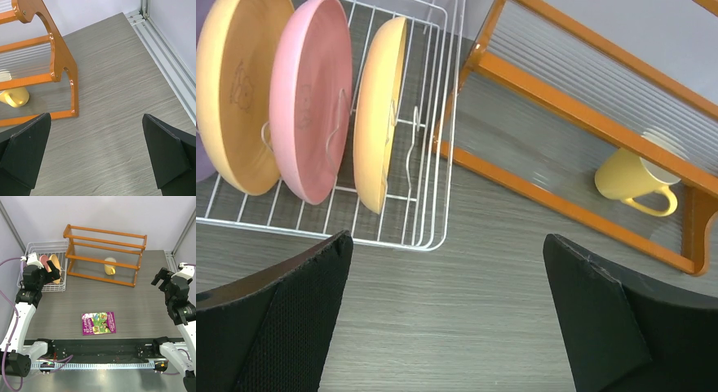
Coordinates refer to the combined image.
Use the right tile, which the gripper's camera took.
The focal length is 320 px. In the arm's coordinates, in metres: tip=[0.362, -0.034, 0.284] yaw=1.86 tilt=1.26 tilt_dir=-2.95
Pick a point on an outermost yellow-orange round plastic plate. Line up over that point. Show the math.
Outermost yellow-orange round plastic plate: at (237, 90)
Where the gripper would land: (387, 288)
Offset right in the picture ≈ -0.160 m
Offset up in the picture ≈ 0.157 m
Picture right, in the arm's axes = (cos(yaw), sin(yaw)) = (cos(1.86), sin(1.86)) = (-0.285, 0.958)
Picture up, in the arm's axes = (-sin(yaw), cos(yaw)) = (-0.958, -0.285)
Move = offset right × picture right + offset up × picture up = -0.160 × (-0.285, 0.958) + 0.157 × (-0.958, -0.285) = (-0.105, -0.198) m
New position = tip + move = (0.362, -0.034) + (-0.105, -0.198) = (0.257, -0.232) m
Length of the move = √((-0.105)² + (-0.198)²) = 0.224 m
Lined up before the move (within 0.02 m)? 0.224 ≥ 0.02, so no
